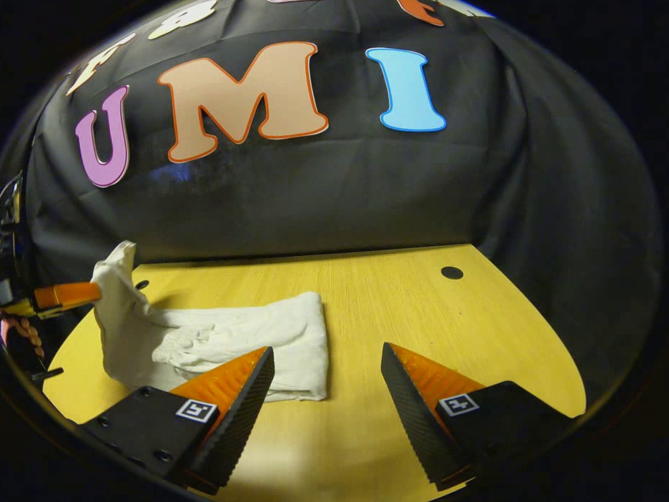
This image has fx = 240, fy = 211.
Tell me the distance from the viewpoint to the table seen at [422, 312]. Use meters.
0.392 m
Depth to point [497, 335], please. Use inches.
12.0 in
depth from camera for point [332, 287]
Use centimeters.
49.1 cm
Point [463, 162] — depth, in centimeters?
47.1 cm
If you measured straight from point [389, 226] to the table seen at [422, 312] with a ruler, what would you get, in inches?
10.1 in
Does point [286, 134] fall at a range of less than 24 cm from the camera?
no
